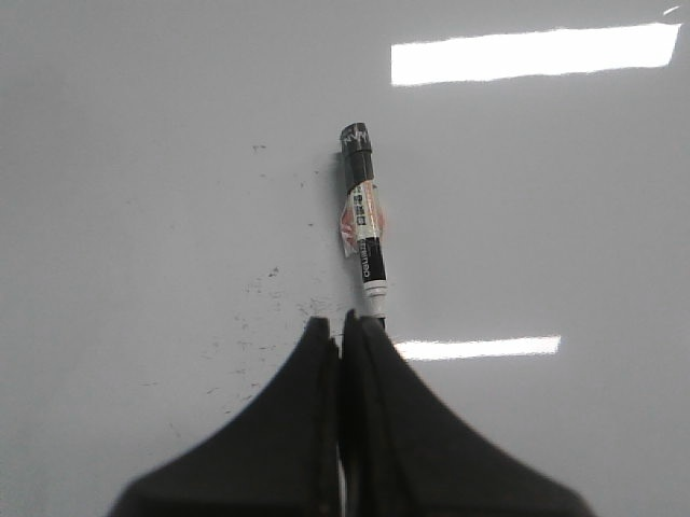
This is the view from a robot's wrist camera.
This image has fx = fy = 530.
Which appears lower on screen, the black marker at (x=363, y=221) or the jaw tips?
The jaw tips are lower in the picture.

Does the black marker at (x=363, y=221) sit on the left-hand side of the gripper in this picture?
nope

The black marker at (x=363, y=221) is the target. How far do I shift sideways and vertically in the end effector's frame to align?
Move 1.5 centimeters right and 3.7 centimeters down.

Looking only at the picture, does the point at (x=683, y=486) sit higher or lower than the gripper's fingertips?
In the picture, the point at (x=683, y=486) appears lower than the gripper's fingertips.

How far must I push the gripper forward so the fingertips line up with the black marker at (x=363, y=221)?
Something like 22.2 centimeters.

